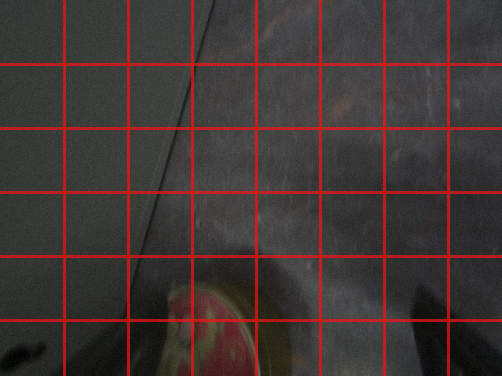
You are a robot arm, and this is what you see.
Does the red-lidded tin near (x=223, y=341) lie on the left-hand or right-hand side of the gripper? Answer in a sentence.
For alignment with the red-lidded tin near (x=223, y=341), the direction of travel is left.
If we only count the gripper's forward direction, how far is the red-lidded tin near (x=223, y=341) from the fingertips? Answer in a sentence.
The approach-axis offset between the TCP and the red-lidded tin near (x=223, y=341) is 1.1 in.
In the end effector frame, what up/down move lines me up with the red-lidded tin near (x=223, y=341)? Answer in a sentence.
The up/down offset of the red-lidded tin near (x=223, y=341) from the tool axis, in the tool frame, is 2.7 in down.
